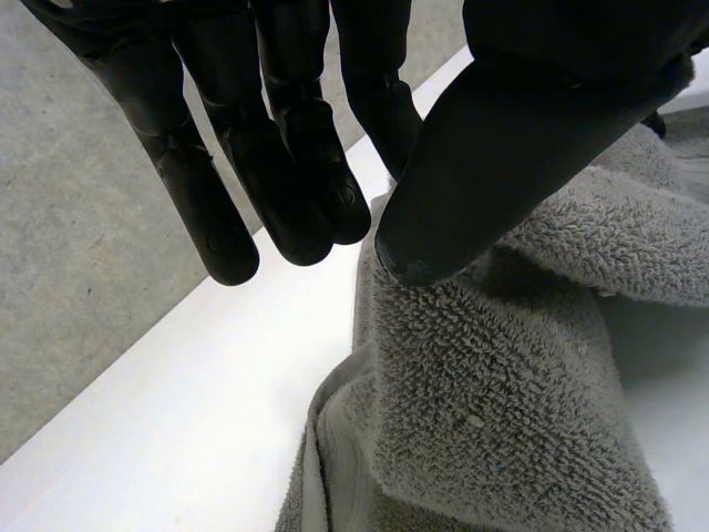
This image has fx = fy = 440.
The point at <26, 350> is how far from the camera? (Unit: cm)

57.8 centimetres.

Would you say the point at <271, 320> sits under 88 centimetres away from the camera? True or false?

True.

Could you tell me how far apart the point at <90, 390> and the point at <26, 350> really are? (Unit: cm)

9.7 centimetres.

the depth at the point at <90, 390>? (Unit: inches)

24.0 inches.

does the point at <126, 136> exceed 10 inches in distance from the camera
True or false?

True.

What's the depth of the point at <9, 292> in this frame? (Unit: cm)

55.7 centimetres.

